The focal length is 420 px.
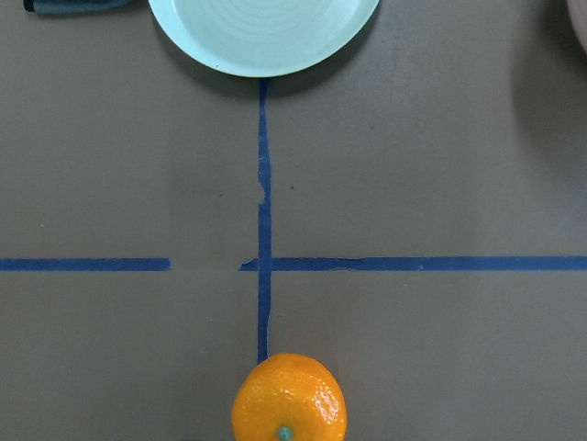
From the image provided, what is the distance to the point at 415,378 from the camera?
11.90 inches

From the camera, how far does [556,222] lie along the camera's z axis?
0.302m

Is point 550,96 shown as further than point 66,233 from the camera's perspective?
No

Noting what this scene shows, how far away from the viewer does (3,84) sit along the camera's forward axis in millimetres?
350

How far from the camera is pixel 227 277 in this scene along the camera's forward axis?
32.0cm

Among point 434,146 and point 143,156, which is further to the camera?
point 143,156

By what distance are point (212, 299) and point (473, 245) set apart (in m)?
0.196

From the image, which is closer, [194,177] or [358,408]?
[358,408]

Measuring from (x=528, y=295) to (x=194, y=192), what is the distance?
25.5 cm

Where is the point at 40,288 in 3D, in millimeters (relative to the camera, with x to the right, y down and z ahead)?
(-200, 54, 333)

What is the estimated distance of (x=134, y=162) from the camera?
33.4cm

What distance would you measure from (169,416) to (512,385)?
0.249 m

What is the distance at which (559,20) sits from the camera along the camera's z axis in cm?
31.2

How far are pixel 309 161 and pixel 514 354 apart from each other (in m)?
0.201

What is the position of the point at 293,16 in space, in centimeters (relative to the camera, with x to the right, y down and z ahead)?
(-0.1, -15.7, 32.8)

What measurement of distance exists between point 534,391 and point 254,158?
0.260 m

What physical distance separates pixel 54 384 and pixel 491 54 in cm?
41.5

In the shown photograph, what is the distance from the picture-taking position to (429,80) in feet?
1.042

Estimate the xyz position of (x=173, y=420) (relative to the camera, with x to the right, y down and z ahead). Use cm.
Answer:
(-9.0, 15.0, 31.5)

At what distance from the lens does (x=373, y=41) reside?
12.76 inches

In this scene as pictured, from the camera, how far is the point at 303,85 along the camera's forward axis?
326mm
